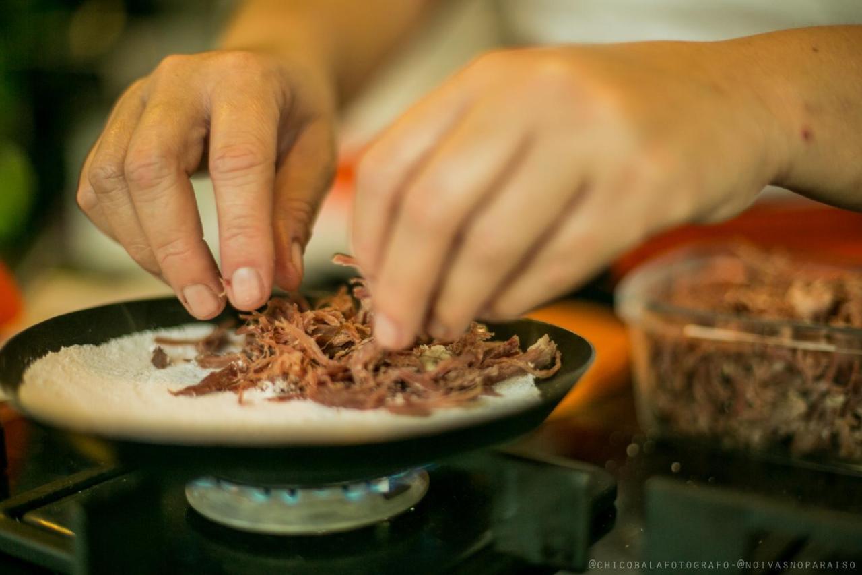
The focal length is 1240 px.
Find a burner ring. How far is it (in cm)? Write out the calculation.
Location: (306, 503)
Edge pixels: (192, 507), (423, 495)
Apparent size = √((423 − 192)² + (507 − 495)²) = 231 px
True size ≈ 8.5 cm
Depth = focal length × true size / apparent size = 1240 × 8.5 / 231 = 45.6 cm
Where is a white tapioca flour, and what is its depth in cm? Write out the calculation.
Location: (213, 418)
Edge pixels: (23, 384), (536, 402)
Apparent size = √((536 − 23)² + (402 − 384)²) = 513 px
True size ≈ 18.1 cm
Depth = focal length × true size / apparent size = 1240 × 18.1 / 513 = 43.8 cm
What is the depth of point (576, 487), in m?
0.44
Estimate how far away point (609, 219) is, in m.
0.38
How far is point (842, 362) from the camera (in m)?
0.54
